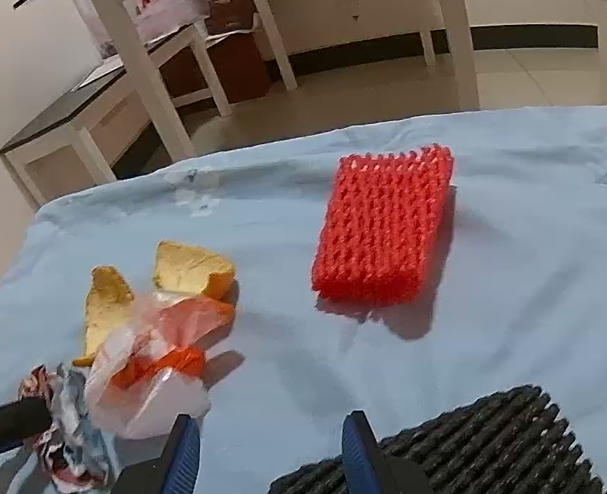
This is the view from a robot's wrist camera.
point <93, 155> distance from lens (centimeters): 103.8
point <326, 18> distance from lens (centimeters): 177.0
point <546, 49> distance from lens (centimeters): 163.6
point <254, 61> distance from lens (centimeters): 181.5
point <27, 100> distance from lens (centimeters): 115.4
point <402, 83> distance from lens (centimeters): 161.6
